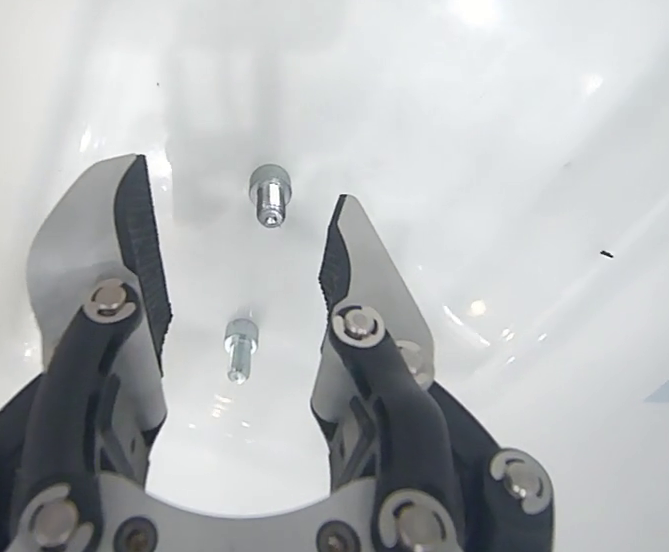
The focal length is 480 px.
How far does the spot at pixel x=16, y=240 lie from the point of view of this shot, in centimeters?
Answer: 14.6 centimetres
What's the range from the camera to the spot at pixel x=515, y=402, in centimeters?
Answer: 22.1 centimetres
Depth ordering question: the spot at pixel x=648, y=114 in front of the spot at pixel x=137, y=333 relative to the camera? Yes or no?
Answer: No
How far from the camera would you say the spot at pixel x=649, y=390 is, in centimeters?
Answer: 22.7 centimetres
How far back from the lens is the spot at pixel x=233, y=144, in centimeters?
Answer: 13.6 centimetres
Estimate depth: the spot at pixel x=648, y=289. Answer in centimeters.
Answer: 18.9 centimetres
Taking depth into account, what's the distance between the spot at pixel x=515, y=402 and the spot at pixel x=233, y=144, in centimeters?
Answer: 16.0 centimetres
